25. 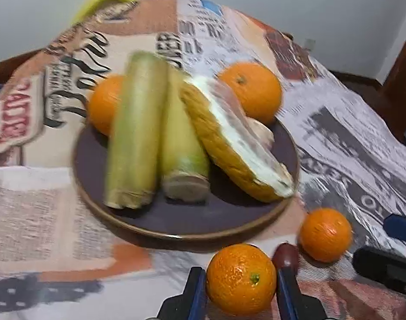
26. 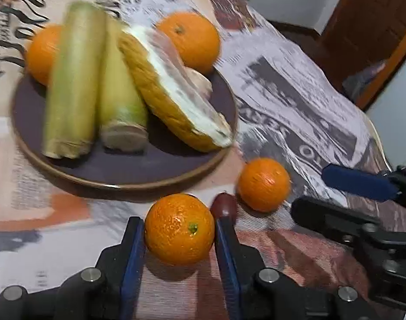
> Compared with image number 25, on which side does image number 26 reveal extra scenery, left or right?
Right
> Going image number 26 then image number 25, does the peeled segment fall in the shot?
Yes
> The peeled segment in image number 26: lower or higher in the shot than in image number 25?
Higher
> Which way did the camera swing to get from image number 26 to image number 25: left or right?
Left
